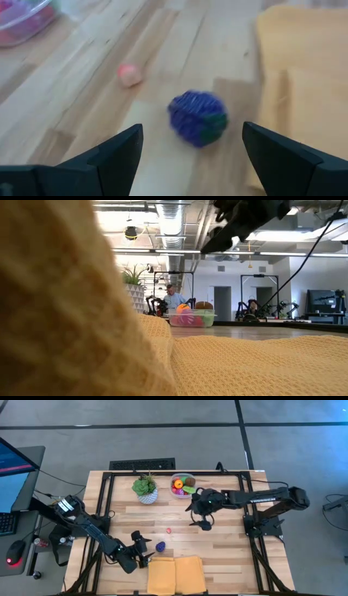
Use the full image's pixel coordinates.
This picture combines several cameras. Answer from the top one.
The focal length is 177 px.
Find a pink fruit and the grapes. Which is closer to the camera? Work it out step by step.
Pink fruit: pixel (129, 73), depth ≈ 20.9 cm
Grapes: pixel (198, 118), depth ≈ 13.7 cm
Comparison: 13.7 < 20.9
Answer: grapes
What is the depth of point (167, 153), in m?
0.171
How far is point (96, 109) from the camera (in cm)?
21.0
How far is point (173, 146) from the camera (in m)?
0.175
